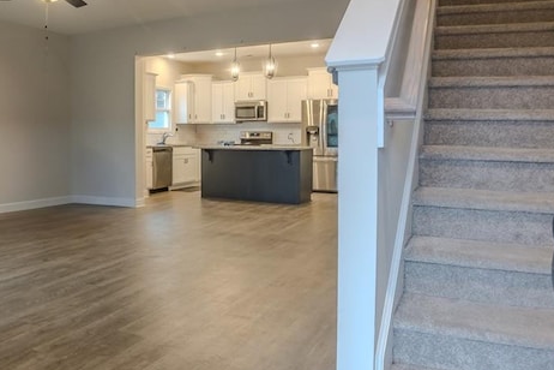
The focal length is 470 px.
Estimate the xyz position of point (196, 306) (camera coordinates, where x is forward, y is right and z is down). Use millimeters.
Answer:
(2893, -496, 739)

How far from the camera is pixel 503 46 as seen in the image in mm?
3188

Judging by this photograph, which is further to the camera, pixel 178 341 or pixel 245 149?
pixel 245 149

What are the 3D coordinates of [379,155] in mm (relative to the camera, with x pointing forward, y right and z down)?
(1556, 329, -97)

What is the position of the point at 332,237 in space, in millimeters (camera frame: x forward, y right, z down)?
(4985, 568, 534)

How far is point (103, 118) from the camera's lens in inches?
283

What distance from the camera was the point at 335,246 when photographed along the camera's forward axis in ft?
15.1

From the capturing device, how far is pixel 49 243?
458cm

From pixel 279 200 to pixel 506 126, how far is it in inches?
203

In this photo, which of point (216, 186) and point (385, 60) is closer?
point (385, 60)

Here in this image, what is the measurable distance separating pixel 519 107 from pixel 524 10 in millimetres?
1156

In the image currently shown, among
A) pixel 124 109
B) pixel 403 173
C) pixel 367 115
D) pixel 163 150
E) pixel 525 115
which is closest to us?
pixel 367 115

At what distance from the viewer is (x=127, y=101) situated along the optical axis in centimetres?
697

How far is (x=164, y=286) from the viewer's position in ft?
10.7

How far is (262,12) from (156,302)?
4.24 meters

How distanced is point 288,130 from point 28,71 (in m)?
5.08

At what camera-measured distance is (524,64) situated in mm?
2938

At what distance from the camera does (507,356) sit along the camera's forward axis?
5.76 feet

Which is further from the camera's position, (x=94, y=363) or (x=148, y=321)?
(x=148, y=321)

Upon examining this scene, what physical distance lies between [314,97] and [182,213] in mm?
3876

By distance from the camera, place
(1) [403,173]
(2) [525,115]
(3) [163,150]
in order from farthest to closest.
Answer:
(3) [163,150], (2) [525,115], (1) [403,173]

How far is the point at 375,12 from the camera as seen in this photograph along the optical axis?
1690 millimetres

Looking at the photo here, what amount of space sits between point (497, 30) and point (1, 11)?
5771mm
